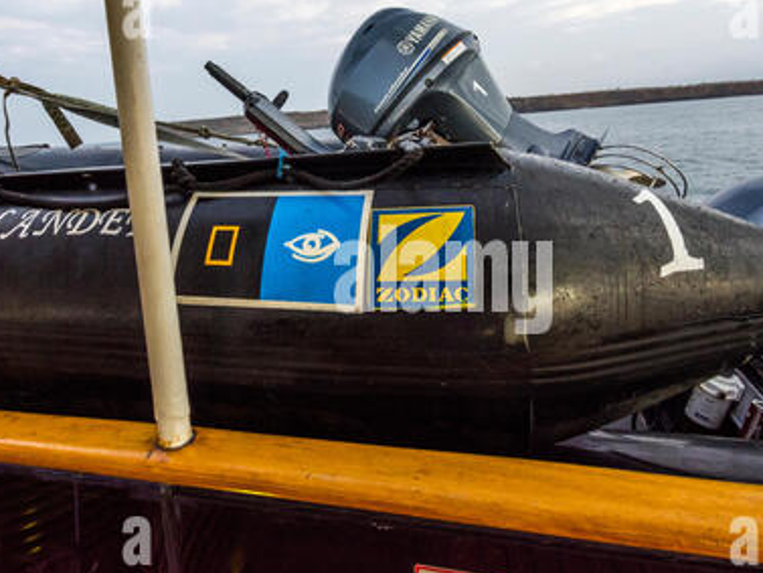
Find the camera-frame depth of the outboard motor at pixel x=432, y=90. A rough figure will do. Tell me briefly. Maybe 171 cm.
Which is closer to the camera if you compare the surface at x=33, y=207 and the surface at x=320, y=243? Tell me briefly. The surface at x=320, y=243.
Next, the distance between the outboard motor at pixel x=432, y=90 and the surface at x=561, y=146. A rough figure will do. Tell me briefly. About 47 cm, straight-line.
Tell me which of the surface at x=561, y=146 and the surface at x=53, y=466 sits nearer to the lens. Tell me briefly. the surface at x=53, y=466
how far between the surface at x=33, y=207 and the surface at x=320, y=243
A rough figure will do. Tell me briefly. Best guess: 51 cm.
